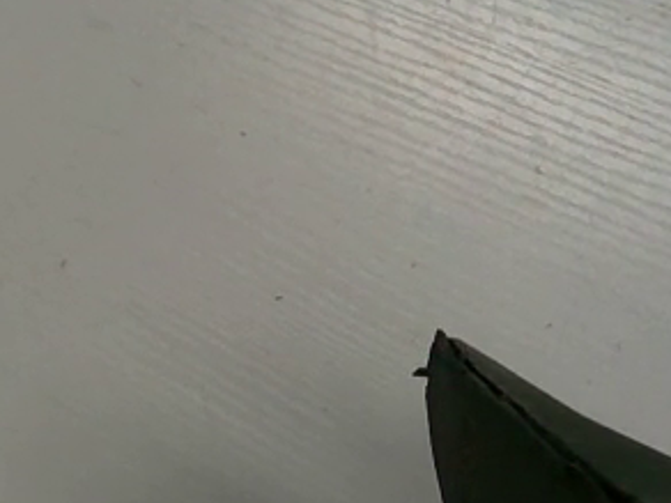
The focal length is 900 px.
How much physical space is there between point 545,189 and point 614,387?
0.188 ft

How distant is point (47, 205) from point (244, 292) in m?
0.07

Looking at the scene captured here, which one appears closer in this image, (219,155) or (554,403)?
(554,403)

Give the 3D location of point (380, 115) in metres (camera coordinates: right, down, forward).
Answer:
(0.012, -0.040, 0.268)

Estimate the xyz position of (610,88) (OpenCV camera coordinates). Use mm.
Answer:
(75, -45, 258)

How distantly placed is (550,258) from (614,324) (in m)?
0.03

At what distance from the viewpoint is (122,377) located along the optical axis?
279mm

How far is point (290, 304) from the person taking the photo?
0.27 m

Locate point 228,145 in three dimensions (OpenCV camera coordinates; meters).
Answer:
(-0.033, -0.032, 0.275)

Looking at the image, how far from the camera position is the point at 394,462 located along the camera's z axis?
265 millimetres

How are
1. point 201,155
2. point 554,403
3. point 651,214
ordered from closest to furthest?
1. point 554,403
2. point 651,214
3. point 201,155

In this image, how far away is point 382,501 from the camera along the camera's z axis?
265 mm

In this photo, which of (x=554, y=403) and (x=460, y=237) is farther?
(x=460, y=237)

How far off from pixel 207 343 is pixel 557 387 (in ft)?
0.33

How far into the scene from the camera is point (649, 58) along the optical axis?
25.7cm

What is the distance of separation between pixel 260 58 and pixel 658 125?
0.11m

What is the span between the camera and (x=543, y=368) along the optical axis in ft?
0.85

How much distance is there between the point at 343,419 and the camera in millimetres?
268

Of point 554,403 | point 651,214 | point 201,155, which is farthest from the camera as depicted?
point 201,155

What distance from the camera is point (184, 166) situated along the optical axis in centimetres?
27.7

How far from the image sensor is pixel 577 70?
0.26 metres

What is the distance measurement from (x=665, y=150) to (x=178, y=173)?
13.9cm
